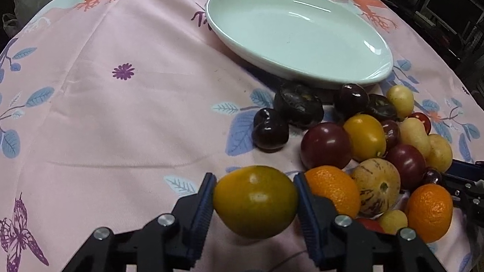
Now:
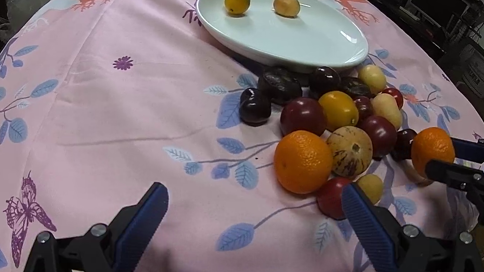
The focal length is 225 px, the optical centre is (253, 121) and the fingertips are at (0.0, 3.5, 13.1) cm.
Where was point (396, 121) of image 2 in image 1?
[424, 149]
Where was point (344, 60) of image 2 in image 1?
[368, 74]
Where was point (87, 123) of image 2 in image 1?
[81, 142]
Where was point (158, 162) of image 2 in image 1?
[157, 194]
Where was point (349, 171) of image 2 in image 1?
[373, 211]
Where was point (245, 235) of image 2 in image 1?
out of view
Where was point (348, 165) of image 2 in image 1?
[372, 206]
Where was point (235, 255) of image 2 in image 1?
out of view
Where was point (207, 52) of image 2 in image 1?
[217, 61]
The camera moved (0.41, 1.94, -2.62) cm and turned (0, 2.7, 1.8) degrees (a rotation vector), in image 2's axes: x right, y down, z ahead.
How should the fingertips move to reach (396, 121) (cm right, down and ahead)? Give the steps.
Match in image 1: (424, 149)
Lens distortion: too large to triangulate
Depth by eye: about 19.4 cm
Right of the camera: about 14.5 cm
Down from the camera: about 0.1 cm
From the fingertips = (right, down, depth) - fingertips = (14.5, 0.1, 19.4) - (0.0, 3.5, 13.1) = (14.5, -3.4, 6.3) cm
Between the fingers? no
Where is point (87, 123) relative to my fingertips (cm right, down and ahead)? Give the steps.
Match in image 1: (81, 142)
Lens distortion: too large to triangulate
Depth by eye: about 16.1 cm
Right of the camera: about -14.9 cm
Down from the camera: about 0.3 cm
From the fingertips = (right, down, depth) - fingertips = (-14.9, 0.3, 16.1) - (0.0, 3.5, 13.1) = (-14.9, -3.2, 3.0) cm
Between the fingers? no
